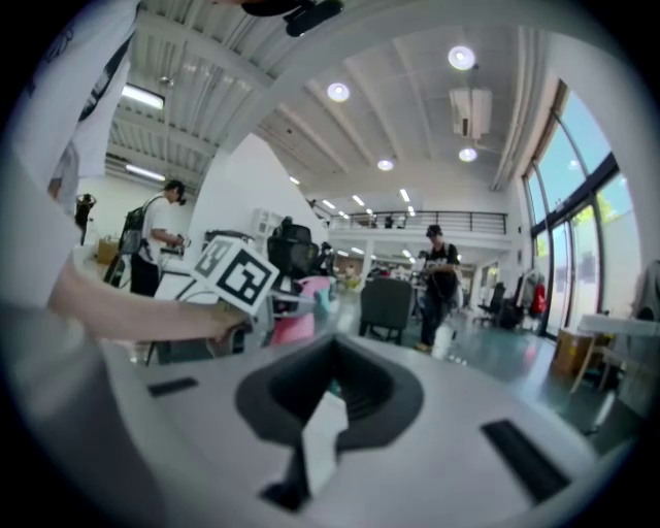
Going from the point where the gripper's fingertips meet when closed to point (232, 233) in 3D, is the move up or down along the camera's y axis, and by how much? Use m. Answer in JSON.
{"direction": "up", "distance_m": 0.403}

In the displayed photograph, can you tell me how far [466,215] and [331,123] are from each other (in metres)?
5.99

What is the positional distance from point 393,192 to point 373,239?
227.7 centimetres

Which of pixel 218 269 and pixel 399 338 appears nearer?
pixel 218 269

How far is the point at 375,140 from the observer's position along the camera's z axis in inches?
205.54

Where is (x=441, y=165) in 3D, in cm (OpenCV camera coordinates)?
(423.9, -370.4, 489.6)

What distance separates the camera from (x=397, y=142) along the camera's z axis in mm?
4920

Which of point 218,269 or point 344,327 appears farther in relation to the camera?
point 344,327

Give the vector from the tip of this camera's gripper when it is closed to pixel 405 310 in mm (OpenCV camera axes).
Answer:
(543, 347, 980)

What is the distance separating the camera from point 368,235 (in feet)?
21.13

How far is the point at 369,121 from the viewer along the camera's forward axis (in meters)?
4.38

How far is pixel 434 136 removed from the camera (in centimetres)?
398.8

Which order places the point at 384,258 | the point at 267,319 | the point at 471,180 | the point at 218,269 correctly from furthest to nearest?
the point at 384,258, the point at 471,180, the point at 267,319, the point at 218,269

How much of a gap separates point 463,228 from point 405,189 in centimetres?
276.2

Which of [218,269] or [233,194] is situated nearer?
[218,269]

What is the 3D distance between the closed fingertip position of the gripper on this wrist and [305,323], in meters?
0.18

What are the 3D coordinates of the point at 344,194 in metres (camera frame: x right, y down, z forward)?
(0.473, -3.158, 7.280)

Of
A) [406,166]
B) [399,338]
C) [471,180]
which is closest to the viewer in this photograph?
[399,338]

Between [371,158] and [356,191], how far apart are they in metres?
1.68

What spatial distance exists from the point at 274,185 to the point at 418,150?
5.60 metres

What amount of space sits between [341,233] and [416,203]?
3.71 m

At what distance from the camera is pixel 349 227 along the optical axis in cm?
750.3

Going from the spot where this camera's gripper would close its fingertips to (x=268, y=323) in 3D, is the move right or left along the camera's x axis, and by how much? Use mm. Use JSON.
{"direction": "left", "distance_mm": 84}

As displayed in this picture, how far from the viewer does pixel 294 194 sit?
4130 mm

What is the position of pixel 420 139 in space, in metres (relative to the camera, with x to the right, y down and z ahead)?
(3.135, -4.393, 4.462)

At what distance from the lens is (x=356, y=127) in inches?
187.09

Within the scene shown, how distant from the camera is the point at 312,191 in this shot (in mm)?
8401
